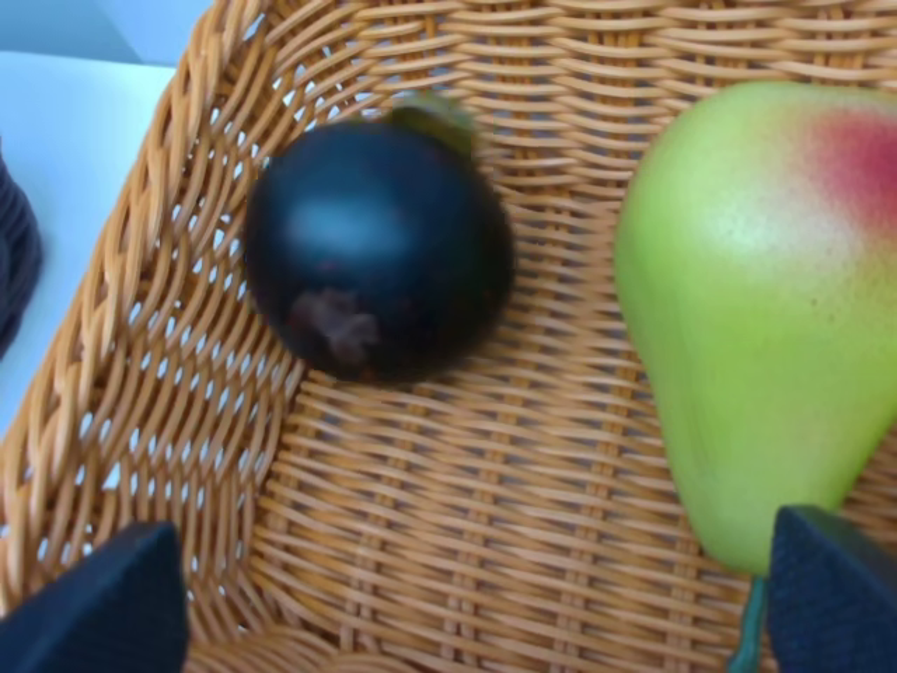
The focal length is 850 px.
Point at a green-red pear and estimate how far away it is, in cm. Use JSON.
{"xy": [765, 309], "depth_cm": 16.0}
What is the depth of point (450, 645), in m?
0.201
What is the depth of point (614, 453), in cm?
21.5
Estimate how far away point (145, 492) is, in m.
0.184
